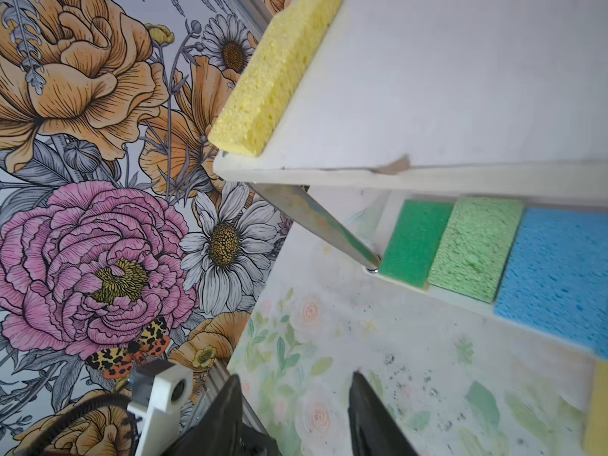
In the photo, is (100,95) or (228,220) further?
(228,220)

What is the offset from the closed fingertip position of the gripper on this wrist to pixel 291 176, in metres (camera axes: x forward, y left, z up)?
(0.065, 0.003, 0.084)

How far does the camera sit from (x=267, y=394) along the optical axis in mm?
524

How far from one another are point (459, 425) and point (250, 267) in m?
0.53

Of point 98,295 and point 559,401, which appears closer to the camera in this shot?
point 559,401

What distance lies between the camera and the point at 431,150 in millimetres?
93

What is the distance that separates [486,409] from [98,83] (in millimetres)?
731

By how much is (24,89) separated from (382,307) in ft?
2.13

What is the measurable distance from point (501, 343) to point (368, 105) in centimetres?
35.2

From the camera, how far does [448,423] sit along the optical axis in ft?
1.06

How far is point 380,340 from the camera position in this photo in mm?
421

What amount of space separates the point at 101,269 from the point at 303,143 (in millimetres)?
530

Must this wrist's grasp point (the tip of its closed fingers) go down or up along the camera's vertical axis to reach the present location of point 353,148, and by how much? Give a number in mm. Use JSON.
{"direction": "up", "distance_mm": 89}

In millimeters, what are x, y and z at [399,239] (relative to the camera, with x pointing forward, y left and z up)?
(377, -138, -18)

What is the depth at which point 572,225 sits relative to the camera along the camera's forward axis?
0.885ft

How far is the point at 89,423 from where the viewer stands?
1.685 feet

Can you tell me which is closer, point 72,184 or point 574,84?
point 574,84

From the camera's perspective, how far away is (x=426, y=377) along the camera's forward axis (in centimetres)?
35.9

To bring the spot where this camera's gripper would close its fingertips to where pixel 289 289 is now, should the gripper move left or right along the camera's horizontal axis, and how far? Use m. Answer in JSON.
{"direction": "left", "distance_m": 0.031}

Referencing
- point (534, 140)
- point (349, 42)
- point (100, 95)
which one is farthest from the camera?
point (100, 95)

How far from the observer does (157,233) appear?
1.754 ft

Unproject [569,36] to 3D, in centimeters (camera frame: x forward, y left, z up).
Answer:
(8.0, -7.6, 5.1)

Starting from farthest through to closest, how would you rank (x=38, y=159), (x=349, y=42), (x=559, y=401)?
(x=38, y=159)
(x=559, y=401)
(x=349, y=42)

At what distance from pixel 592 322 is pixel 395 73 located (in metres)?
0.28

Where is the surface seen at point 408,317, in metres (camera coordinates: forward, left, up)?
(0.407, -0.166, -0.135)

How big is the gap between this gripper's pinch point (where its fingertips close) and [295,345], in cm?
47.0

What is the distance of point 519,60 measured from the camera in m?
0.09
